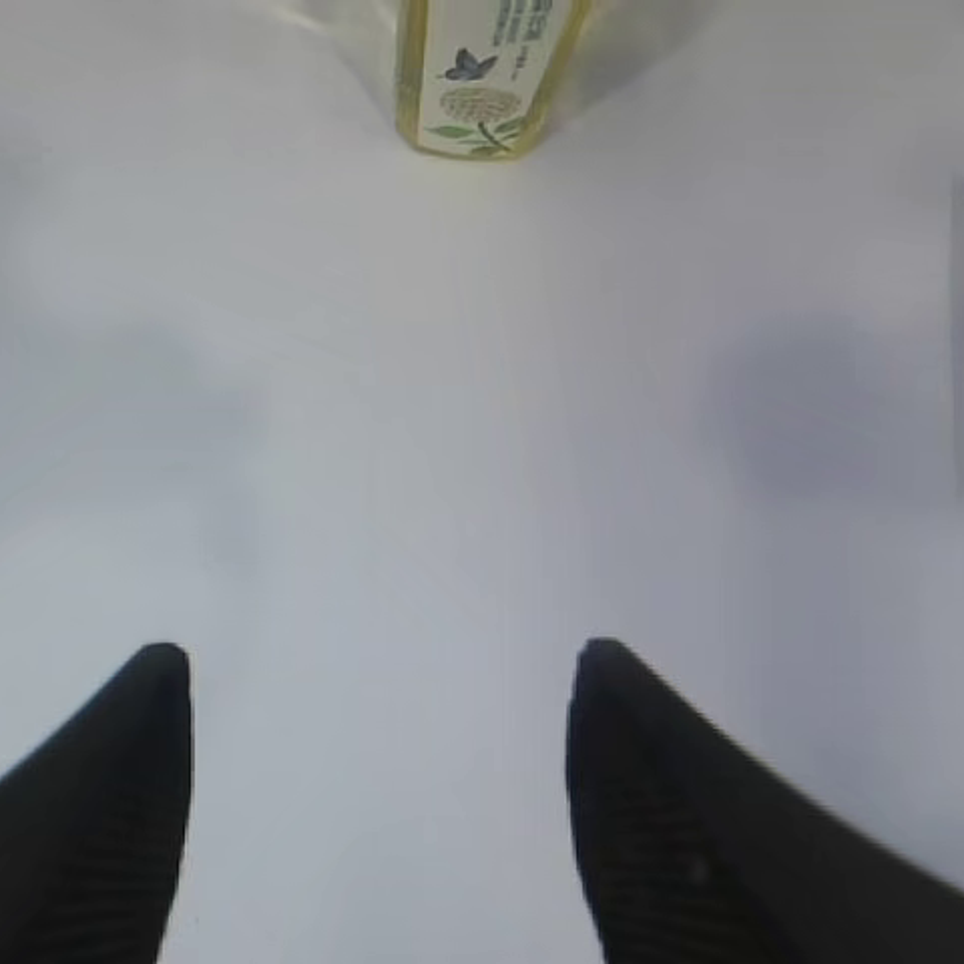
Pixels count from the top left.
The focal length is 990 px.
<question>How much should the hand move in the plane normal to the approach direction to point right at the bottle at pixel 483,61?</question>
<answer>Right 37 millimeters; up 75 millimeters.</answer>
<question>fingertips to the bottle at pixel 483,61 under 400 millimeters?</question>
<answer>Yes.</answer>
